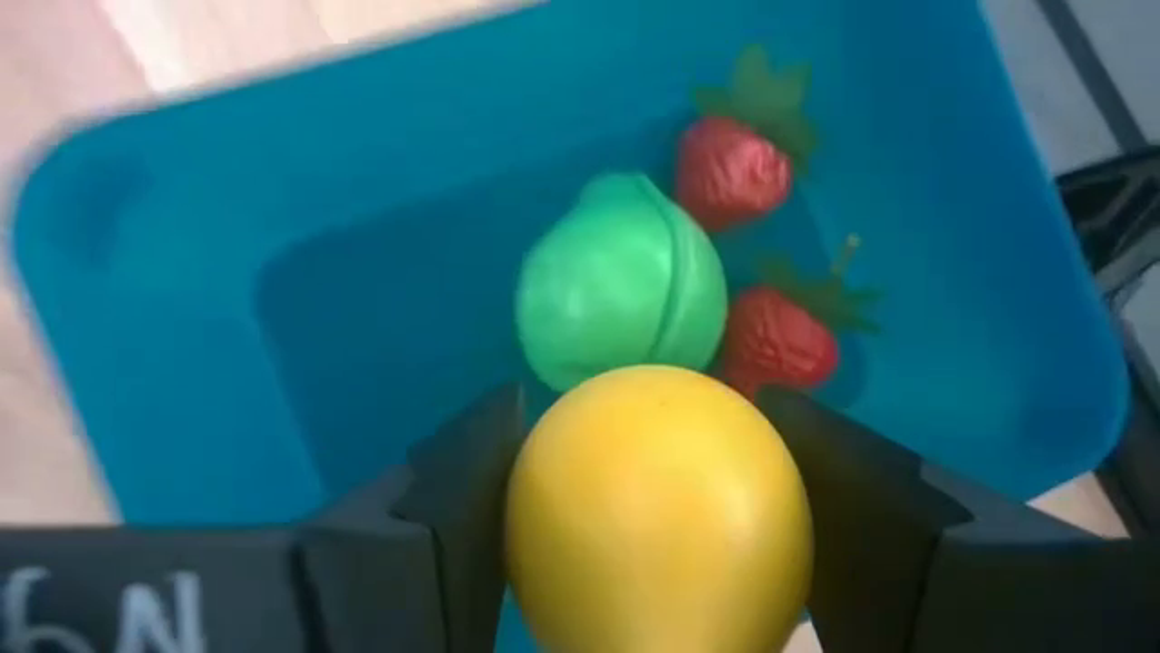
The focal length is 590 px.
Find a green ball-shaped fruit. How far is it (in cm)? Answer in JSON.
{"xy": [618, 298], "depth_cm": 12.6}
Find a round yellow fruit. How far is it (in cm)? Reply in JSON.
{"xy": [657, 499], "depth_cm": 7.2}
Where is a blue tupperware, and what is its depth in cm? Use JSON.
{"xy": [164, 272], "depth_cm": 12.2}
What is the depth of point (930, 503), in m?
0.064
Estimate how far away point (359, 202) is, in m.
0.161
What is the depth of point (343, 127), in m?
0.126
